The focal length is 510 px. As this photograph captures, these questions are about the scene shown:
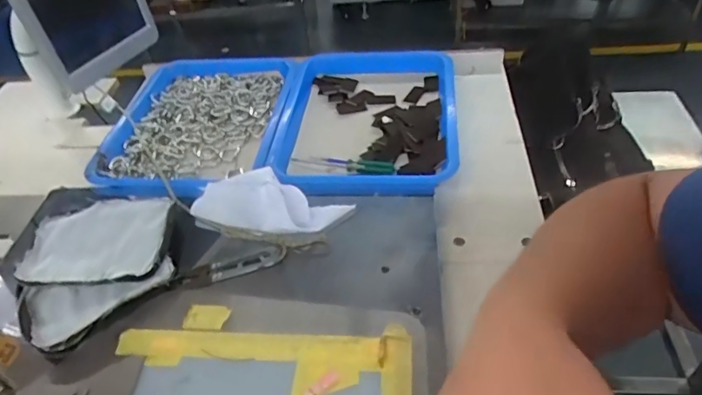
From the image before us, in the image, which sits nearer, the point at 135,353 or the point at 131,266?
the point at 135,353

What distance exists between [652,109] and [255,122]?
2.556ft

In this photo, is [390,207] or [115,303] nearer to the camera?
[115,303]

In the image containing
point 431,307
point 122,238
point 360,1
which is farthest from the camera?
point 360,1

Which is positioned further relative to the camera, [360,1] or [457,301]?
[360,1]

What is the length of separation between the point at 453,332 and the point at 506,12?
235.5 cm

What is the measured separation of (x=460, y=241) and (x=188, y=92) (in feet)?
1.511

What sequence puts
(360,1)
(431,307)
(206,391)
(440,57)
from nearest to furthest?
(206,391)
(431,307)
(440,57)
(360,1)

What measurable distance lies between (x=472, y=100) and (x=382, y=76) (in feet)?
0.437

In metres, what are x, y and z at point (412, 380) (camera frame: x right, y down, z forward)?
(0.047, 0.140, 0.388)

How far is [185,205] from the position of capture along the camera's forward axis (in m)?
0.572

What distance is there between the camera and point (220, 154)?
659 mm

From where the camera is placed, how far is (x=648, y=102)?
0.995 m

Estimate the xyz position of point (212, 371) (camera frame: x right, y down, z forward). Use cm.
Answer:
(-11.5, 14.5, 42.4)

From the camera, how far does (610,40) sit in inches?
81.90

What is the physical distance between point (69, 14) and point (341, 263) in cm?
80.5

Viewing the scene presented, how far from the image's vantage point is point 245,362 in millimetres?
427

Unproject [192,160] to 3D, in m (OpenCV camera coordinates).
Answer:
(-0.202, -0.048, 0.651)

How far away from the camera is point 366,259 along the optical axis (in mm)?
493

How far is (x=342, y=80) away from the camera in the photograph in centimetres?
75.1

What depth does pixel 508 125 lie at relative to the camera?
2.273 feet

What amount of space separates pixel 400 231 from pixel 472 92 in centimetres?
30.2

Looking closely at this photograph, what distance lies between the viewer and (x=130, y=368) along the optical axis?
431 millimetres
